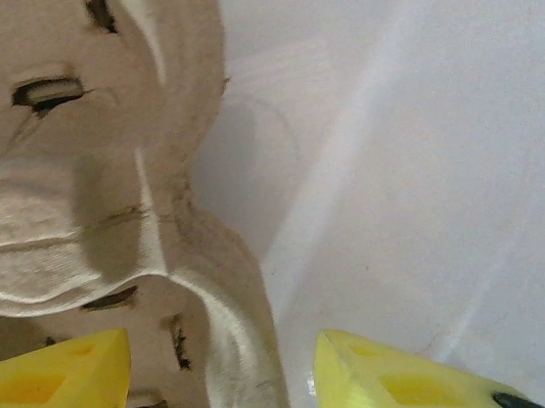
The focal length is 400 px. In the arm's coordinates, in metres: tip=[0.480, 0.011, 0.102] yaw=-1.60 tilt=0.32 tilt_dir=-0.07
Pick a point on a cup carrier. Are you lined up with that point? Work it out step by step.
Cup carrier: pixel (45, 165)
Going straight down, the gripper lands at: (222, 343)
Gap right in the picture ~ -0.039 m
Gap up in the picture ~ 0.043 m
Picture right, in the arm's axes = (cos(yaw), sin(yaw)) = (cos(-1.60), sin(-1.60)) = (-0.029, -1.000)
Picture up, in the arm's axes = (-sin(yaw), cos(yaw)) = (1.000, -0.029)
Move = gap right * picture right + gap up * picture up = -0.039 * (-0.029, -1.000) + 0.043 * (1.000, -0.029) = (0.044, 0.038) m
Goal = tip + move = (0.480, 0.011) + (0.044, 0.038) = (0.524, 0.049) m
Distance to move = sqrt(0.044**2 + 0.038**2) = 0.058 m
Lined up (within 0.02 m)? 0.058 >= 0.02, so no
